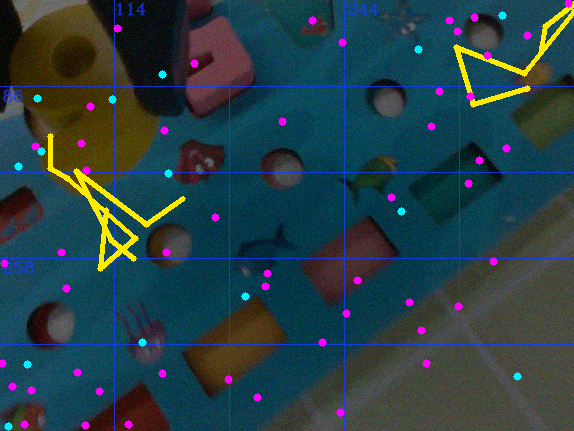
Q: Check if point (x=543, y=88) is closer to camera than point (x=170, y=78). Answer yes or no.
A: No.
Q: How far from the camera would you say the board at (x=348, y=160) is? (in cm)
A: 14.8
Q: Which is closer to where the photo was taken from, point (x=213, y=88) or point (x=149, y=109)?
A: point (x=149, y=109)
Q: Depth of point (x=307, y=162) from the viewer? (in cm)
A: 14.8
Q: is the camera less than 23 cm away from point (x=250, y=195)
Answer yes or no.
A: Yes.
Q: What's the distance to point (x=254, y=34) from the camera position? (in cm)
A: 15.6
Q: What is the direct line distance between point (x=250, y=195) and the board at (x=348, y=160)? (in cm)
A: 2.8
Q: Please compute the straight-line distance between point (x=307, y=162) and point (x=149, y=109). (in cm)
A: 5.1
